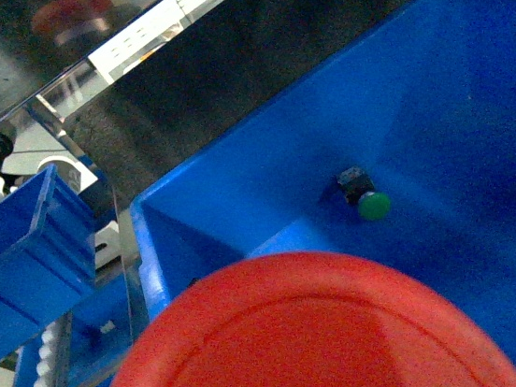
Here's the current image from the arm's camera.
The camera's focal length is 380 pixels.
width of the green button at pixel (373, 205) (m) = 0.039
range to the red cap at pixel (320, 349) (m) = 0.079
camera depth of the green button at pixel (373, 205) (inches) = 17.0
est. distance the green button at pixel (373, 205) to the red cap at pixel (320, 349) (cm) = 38.3
